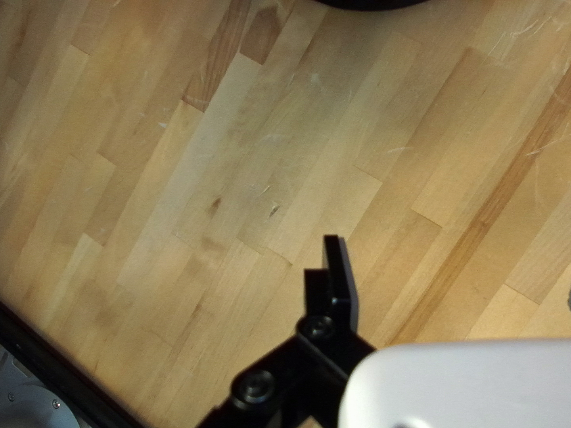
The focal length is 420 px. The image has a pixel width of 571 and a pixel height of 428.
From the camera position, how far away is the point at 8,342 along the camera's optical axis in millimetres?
414

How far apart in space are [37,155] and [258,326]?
295 mm

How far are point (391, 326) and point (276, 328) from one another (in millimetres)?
96

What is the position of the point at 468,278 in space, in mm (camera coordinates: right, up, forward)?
(138, -49, 310)

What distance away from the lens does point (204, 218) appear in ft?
1.230

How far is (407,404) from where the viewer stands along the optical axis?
6.7 centimetres

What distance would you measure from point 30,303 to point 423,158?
1.361 ft

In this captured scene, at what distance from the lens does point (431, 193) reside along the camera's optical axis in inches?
12.57

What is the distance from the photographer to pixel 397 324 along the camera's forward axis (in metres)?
0.323

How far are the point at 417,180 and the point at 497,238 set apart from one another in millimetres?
72

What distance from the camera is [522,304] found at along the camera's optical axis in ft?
0.980

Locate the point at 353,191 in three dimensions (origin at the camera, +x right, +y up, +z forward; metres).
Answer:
(0.056, 0.018, 0.336)

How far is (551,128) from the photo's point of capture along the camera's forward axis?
0.297 meters

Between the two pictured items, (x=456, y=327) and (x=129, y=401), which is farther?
(x=129, y=401)

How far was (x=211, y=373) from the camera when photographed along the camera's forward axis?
0.369 metres

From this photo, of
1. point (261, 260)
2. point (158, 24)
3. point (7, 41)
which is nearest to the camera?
point (261, 260)

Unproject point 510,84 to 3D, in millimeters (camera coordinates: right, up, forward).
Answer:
(166, 96, 305)

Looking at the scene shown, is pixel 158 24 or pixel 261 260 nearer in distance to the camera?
pixel 261 260

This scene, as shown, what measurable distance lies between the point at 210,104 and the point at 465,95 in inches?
8.42

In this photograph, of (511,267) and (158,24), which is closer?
(511,267)

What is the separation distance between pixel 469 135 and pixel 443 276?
0.357ft

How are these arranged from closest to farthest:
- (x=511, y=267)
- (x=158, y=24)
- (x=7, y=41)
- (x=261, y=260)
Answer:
(x=511, y=267) < (x=261, y=260) < (x=158, y=24) < (x=7, y=41)

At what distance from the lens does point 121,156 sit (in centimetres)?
40.2
